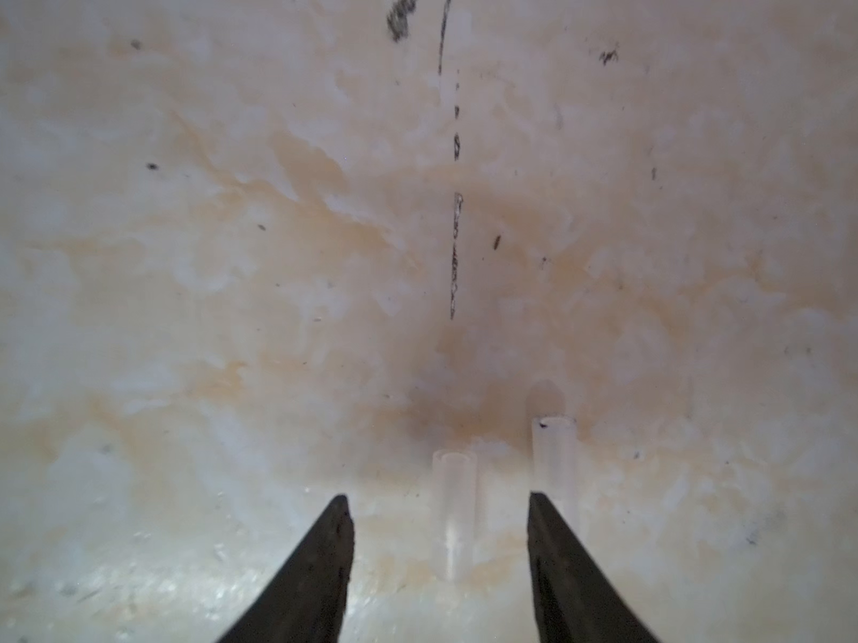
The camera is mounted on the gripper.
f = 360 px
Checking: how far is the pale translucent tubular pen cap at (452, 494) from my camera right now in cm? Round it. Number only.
13

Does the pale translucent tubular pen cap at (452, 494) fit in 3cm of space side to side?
Yes

